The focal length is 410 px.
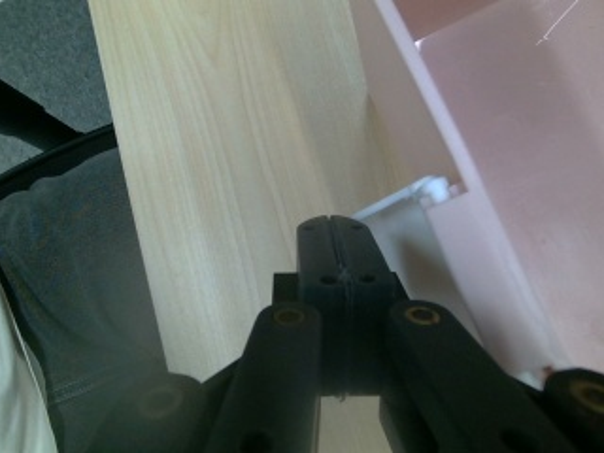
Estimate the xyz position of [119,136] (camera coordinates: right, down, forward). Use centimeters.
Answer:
(-10.8, -5.3, 24.0)

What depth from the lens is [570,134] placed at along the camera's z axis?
0.600 ft

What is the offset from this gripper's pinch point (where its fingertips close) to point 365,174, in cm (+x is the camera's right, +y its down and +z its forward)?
(2.5, -3.2, 9.3)

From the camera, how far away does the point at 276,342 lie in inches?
2.62

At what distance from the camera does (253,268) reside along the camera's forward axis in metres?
0.216

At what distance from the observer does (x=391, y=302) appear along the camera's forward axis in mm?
82

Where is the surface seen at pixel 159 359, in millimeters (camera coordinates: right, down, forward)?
(-117, 109, 334)

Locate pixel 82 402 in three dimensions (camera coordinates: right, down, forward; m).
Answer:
(-0.168, 0.135, 0.308)

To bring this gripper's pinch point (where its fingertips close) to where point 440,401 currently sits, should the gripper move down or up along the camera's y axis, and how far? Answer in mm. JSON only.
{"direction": "down", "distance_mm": 17}

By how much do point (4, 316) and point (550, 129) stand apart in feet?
1.194

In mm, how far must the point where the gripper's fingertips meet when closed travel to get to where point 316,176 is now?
104

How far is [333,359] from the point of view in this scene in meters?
0.084

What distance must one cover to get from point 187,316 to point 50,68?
109.2 centimetres

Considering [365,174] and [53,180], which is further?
[53,180]

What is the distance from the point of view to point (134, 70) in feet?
0.791

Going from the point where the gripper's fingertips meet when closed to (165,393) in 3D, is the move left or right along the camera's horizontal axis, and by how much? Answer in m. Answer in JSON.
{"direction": "left", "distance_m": 0.026}

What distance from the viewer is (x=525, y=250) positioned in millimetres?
185

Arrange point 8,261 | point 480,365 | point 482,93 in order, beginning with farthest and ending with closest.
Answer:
1. point 8,261
2. point 482,93
3. point 480,365

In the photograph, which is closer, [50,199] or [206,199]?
[206,199]

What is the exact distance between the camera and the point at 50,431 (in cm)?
29.3

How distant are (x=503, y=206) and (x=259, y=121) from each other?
12.8 cm

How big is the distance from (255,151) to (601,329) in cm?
18.0

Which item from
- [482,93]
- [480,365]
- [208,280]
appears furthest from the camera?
[208,280]

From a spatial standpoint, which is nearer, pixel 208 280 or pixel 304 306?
pixel 304 306

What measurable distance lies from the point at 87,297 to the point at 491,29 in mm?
320

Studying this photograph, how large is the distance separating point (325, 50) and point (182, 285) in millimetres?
148

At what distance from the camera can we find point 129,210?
31.2 centimetres
